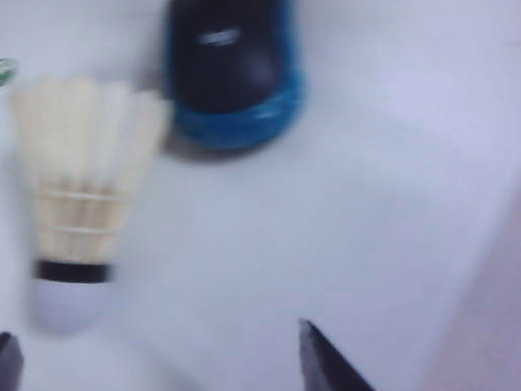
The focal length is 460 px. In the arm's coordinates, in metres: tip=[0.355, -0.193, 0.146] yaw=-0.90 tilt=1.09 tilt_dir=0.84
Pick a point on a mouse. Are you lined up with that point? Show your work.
Mouse: pixel (232, 73)
Going straight down, the gripper lands at: (235, 381)
Gap right in the image ~ 0.010 m
Gap up in the image ~ 0.097 m
Image right, in the arm's axes = (cos(yaw), sin(yaw)) = (cos(-0.90), sin(-0.90)) = (0.622, -0.783)
Image up, in the arm's axes = (-sin(yaw), cos(yaw)) = (0.783, 0.622)
Move = gap right * image right + gap up * image up = 0.010 * (0.622, -0.783) + 0.097 * (0.783, 0.622) = (0.082, 0.053) m
Target = tip + move = (0.355, -0.193) + (0.082, 0.053) = (0.437, -0.140) m
Distance to move = sqrt(0.082**2 + 0.053**2) = 0.098 m
Lined up (within 0.02 m)? 0.098 >= 0.02, so no
